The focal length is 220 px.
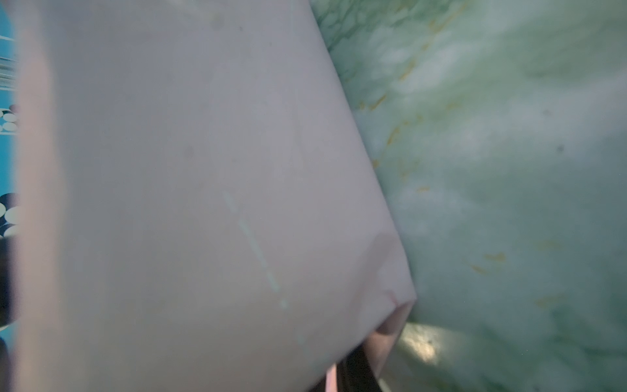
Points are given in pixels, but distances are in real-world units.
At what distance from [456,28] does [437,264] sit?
64mm

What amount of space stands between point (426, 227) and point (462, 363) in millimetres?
37

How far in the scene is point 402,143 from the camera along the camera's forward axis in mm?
74

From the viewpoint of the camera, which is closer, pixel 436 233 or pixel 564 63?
pixel 564 63

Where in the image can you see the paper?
(203, 170)

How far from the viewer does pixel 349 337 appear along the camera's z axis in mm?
59

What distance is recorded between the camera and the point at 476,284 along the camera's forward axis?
6.0cm

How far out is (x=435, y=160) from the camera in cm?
6.7

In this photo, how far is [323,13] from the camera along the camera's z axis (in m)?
0.102

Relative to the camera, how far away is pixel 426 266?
70 mm

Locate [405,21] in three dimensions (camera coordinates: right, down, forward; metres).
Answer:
(0.024, -0.053, 0.073)

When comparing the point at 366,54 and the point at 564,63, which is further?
the point at 366,54

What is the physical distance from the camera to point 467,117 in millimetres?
60

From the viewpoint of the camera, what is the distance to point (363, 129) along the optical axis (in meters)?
0.086

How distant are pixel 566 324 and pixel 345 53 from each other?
4.07 inches

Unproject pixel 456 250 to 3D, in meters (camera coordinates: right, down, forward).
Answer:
(0.036, 0.016, 0.063)
